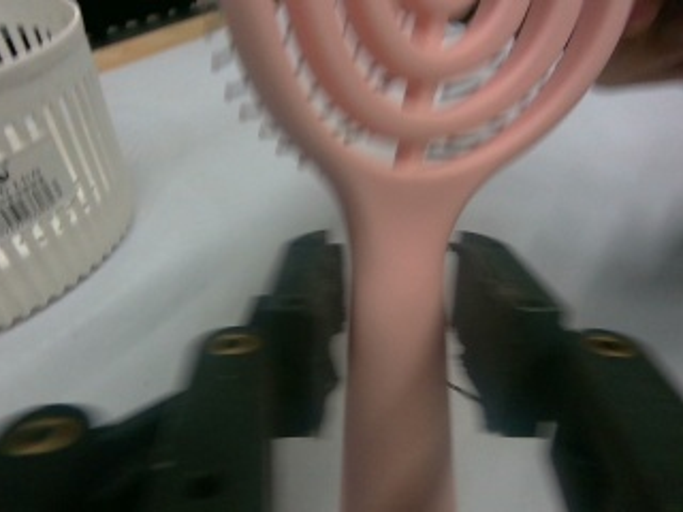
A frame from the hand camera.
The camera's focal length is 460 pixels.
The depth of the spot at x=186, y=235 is 248 millimeters.
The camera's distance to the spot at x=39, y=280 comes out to 200 millimeters.
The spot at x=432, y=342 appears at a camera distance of 93 millimeters.
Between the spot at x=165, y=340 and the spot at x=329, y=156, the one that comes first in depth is the spot at x=329, y=156.
